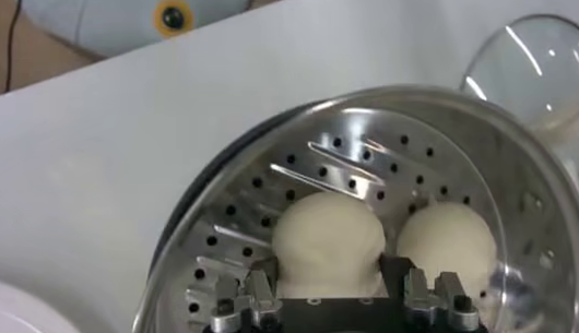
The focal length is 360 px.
The image puts point (x=285, y=187) at a depth of 24.7 cm.
Of point (x=57, y=226) and point (x=329, y=130), the camera is closer to point (x=329, y=130).
The image puts point (x=180, y=251) at a depth of 23.3 cm.
Along the camera's viewing axis, point (x=571, y=24) is 48.2 cm out.
Of the baozi @ (x=328, y=237) and point (x=131, y=62), nearest the camera position is the baozi @ (x=328, y=237).
